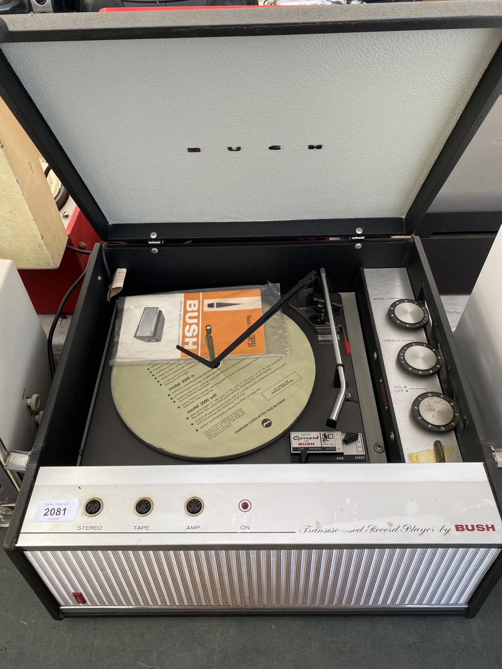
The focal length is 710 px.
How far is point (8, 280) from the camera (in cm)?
85.9
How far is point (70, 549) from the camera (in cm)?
70.9
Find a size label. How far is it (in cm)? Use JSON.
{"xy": [55, 510], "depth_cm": 72.4}
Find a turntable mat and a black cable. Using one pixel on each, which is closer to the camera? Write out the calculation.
Turntable mat: pixel (216, 400), depth ≈ 89.1 cm
Black cable: pixel (55, 324), depth ≈ 100.0 cm
Comparison: 89.1 < 100.0
Answer: turntable mat
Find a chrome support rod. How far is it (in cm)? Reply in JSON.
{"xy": [337, 355], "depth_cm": 89.7}
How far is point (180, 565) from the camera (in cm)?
73.7
